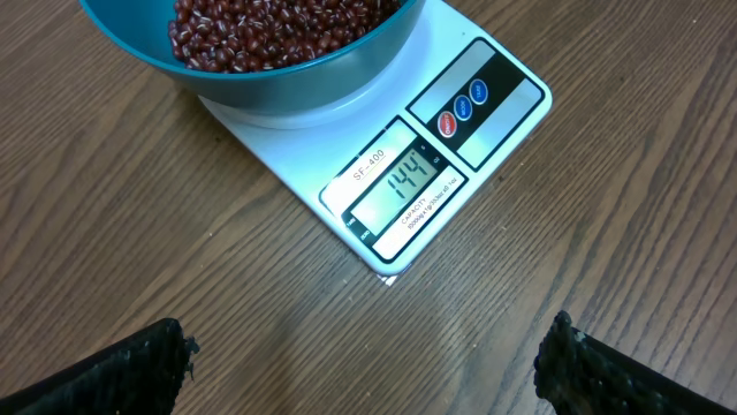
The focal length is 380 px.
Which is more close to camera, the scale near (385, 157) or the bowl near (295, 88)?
The bowl.
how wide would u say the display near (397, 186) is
0.8in.
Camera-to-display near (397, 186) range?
8.3in.
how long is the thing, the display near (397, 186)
2.0in.
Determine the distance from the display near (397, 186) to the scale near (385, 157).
0.7in.
